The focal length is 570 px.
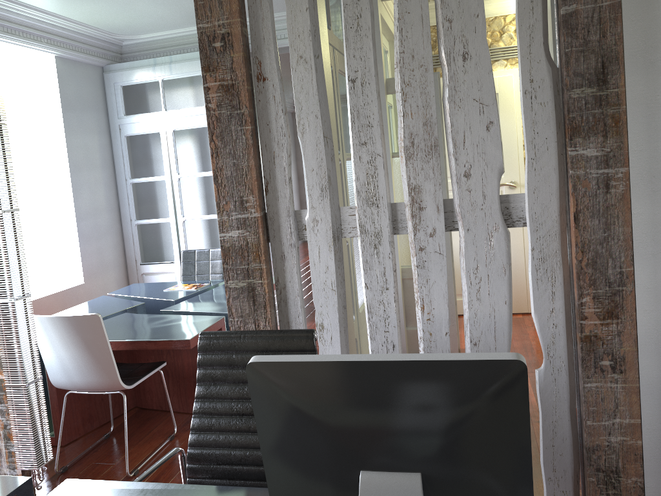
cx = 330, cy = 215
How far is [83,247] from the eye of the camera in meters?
5.38

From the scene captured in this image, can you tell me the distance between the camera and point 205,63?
2.16 meters

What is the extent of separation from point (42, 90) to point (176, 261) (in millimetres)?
2034

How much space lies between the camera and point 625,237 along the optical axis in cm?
188

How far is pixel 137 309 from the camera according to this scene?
4.27 meters

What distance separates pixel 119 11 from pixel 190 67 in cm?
94

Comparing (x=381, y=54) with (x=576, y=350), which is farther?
(x=381, y=54)

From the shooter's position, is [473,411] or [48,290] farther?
[48,290]

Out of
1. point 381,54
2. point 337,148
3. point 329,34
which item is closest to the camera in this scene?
point 337,148

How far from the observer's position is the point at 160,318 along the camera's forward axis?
3771mm

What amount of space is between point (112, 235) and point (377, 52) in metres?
3.33

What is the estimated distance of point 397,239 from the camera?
14.4 ft

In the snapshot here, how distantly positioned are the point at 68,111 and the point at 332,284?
4.16m

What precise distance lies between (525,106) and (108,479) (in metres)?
2.80

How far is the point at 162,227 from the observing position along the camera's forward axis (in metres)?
6.26

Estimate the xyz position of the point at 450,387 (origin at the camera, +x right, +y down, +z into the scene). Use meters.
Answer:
(0.20, 0.28, 0.94)

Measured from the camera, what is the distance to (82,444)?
350 centimetres

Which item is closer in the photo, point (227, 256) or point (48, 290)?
point (227, 256)

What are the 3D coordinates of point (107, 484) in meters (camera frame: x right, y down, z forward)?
(-0.62, 0.74, 1.58)

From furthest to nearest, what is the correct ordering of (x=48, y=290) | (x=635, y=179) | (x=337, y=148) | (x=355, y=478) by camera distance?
(x=48, y=290), (x=337, y=148), (x=635, y=179), (x=355, y=478)

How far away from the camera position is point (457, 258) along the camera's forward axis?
18.1ft

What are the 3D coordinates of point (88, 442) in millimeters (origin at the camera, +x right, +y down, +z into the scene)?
(-1494, 1397, 3523)

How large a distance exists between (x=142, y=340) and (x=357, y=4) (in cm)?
226
